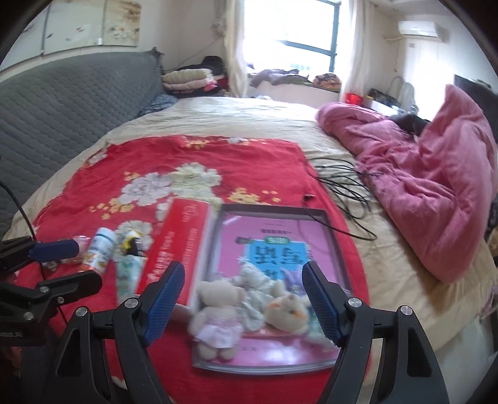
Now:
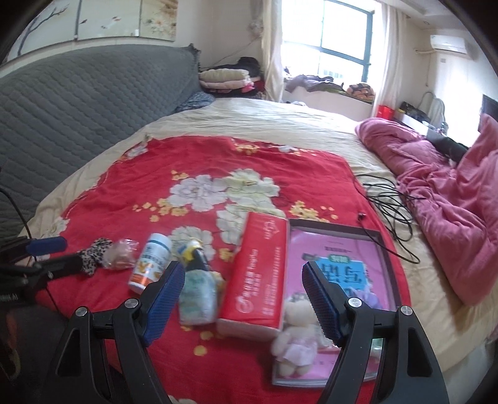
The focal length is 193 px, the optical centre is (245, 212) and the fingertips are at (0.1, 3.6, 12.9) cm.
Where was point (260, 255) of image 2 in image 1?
[176, 237]
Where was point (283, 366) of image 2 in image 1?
[201, 347]
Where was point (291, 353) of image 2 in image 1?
[204, 333]
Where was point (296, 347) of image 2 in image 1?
[211, 328]
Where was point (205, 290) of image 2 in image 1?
[133, 273]
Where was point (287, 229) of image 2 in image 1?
[210, 212]
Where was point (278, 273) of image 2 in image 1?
[191, 252]
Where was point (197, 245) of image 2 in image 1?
[135, 235]
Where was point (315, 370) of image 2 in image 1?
[244, 356]
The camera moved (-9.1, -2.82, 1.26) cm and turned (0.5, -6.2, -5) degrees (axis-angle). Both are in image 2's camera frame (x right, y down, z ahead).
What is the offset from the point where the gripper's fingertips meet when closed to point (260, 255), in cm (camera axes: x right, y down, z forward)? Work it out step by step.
Same point in image 1: (176, 237)
Lens distortion: too large to triangulate
Estimated depth ≈ 25.0 cm
Right of the camera ≈ 2.1 cm
Down from the camera ≈ 5.7 cm
From the fingertips = (right, down, depth) − fingertips = (2.1, 5.7, 25.0) − (0.1, 3.6, 12.9) = (2.0, 2.1, 12.1) cm
Is that point where the fingertips would close? no
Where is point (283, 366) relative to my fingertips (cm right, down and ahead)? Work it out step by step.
Same point in image 1: (201, 347)
Lens distortion: too large to triangulate
Estimated depth ≈ 17.2 cm
Right of the camera ≈ 4.5 cm
Down from the camera ≈ 18.4 cm
From the fingertips = (right, down, depth) − fingertips = (4.5, 18.4, 17.2) − (0.1, 3.6, 12.9) = (4.4, 14.8, 4.3) cm
Is that point where the fingertips would close? no
